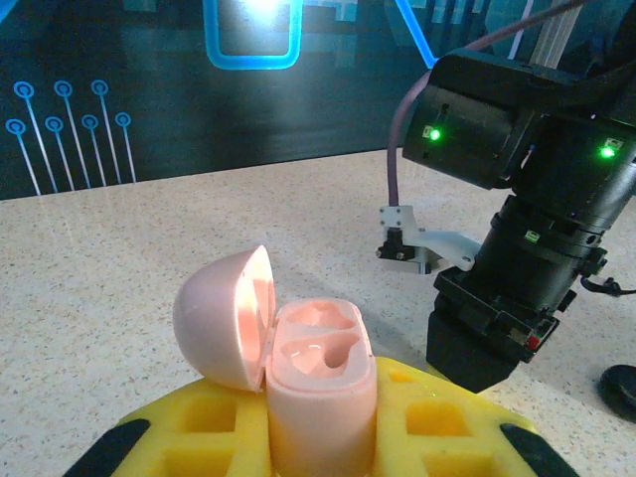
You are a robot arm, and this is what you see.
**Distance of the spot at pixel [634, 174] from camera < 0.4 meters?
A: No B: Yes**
B: Yes

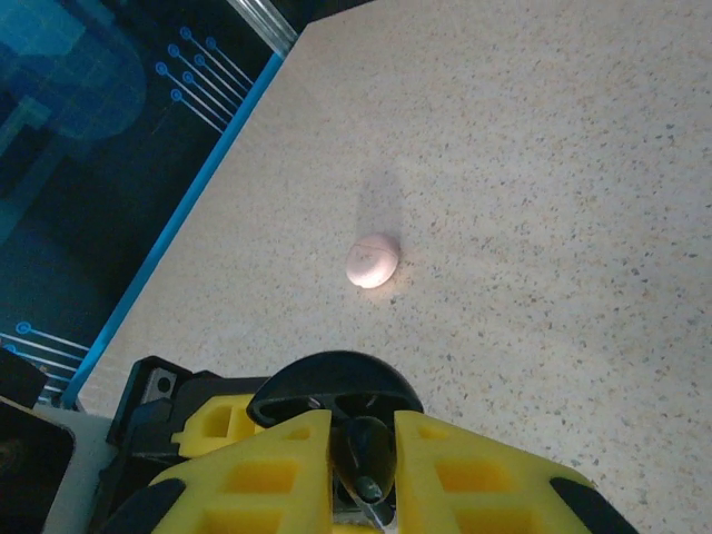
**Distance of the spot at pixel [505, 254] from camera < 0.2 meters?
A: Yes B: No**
B: No

